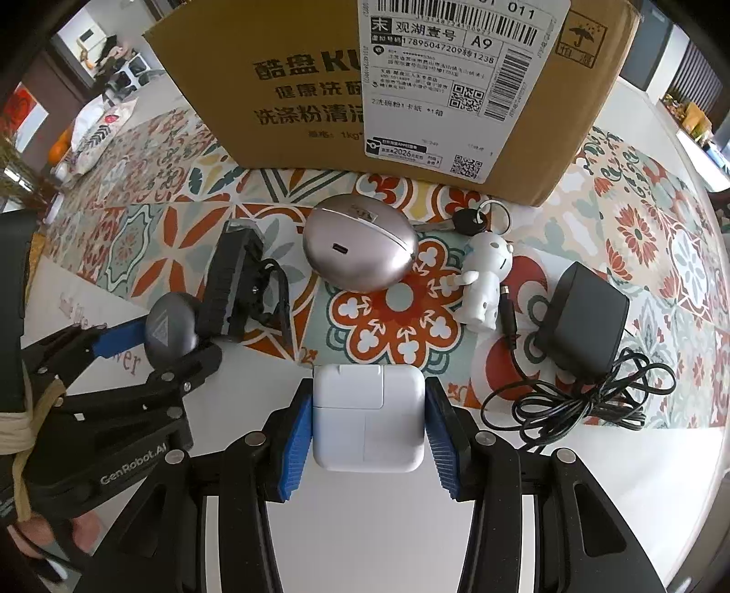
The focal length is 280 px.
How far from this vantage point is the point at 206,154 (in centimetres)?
21.5

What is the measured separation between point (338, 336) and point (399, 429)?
6.8 centimetres

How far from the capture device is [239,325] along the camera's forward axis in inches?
5.92

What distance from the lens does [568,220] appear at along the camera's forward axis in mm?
152

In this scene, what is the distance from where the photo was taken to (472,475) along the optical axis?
62 millimetres

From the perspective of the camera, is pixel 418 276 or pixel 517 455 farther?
pixel 418 276

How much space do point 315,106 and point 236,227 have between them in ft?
0.273

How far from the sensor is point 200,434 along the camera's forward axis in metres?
0.148

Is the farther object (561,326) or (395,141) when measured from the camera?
(395,141)

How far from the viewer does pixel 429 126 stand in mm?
118

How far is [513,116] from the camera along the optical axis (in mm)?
96

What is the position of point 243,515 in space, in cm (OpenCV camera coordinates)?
(-2.7, 4.4, 4.5)

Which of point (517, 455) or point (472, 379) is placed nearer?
point (517, 455)

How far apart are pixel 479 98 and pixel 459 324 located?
11.6cm

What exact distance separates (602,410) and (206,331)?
21.4 centimetres

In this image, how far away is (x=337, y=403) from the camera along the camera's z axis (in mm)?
101

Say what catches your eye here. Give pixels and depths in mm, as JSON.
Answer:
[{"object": "silver oval case", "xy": [361, 249], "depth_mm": 132}, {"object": "cardboard box", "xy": [297, 91], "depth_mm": 110}]

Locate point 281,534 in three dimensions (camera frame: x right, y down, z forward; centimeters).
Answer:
(-5.4, 13.4, 12.6)
